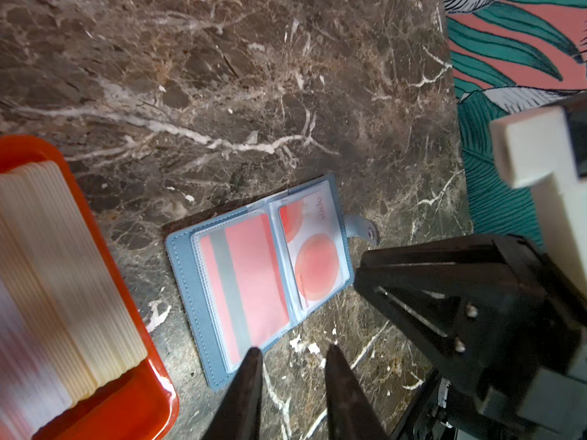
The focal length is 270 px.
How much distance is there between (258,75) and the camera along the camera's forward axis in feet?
0.68

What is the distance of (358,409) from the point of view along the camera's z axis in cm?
6.8

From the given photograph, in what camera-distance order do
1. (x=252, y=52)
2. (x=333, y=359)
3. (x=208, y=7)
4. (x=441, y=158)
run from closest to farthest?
(x=333, y=359), (x=208, y=7), (x=252, y=52), (x=441, y=158)

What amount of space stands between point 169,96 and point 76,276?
4.38 inches

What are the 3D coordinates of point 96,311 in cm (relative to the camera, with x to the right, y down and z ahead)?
(-7.9, 3.4, 11.0)

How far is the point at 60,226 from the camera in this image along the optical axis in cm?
10.2

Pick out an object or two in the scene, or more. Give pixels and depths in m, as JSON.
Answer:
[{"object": "credit cards", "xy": [39, 266], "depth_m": 0.099}]

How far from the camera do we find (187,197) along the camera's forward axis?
0.573 ft

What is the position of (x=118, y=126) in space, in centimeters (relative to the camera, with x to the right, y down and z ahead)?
(-9.8, -4.9, 14.9)

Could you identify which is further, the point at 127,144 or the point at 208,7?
the point at 208,7

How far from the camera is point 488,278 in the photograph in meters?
0.14

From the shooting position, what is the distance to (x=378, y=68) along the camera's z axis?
31.8 cm

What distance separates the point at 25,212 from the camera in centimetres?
9.6

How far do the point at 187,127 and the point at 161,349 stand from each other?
5.13 inches

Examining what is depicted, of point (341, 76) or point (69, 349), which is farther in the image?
point (341, 76)

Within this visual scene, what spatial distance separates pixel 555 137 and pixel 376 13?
0.942 feet

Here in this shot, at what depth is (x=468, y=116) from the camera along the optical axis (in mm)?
548

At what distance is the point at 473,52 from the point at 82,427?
70.7 centimetres
